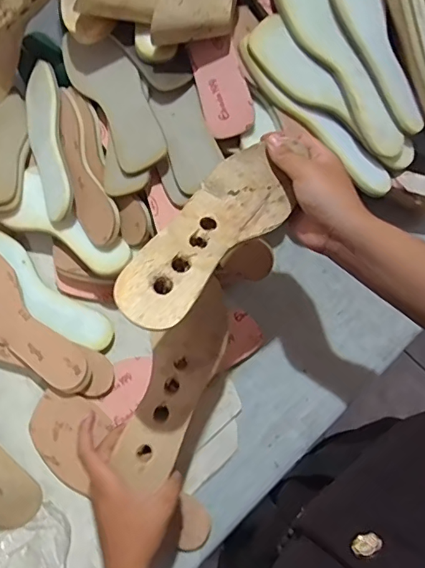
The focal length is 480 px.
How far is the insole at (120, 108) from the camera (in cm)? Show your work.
Opposite edges: (67, 34), (145, 170)
True size ≈ 19.1 cm
Size in the image = √((145 - 67)² + (170 - 34)²) = 157 px
Depth = focal length · true size / size in the image = 480 · 19.1 / 157 = 58.4 cm
